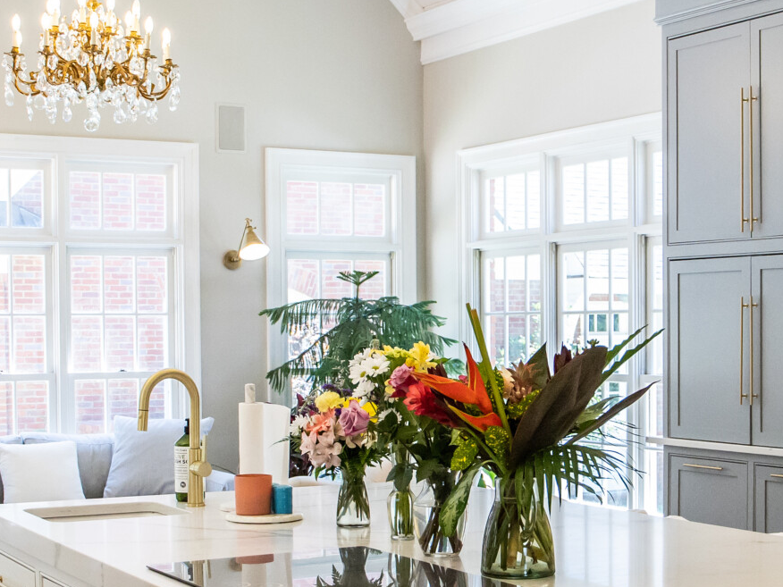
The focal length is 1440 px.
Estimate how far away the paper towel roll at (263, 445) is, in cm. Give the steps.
Endpoints: (272, 403), (272, 480)
Real size ~ 18.6 cm
Apparent size = 480 - 403 = 77 px
Depth = focal length * real size / apparent size = 1440 * 18.6 / 77 = 347.8 cm
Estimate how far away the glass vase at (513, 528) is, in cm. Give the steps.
Endpoints: (508, 487), (508, 577)
Real size ~ 15.8 cm
Apparent size = 577 - 487 = 90 px
Depth = focal length * real size / apparent size = 1440 * 15.8 / 90 = 252.8 cm
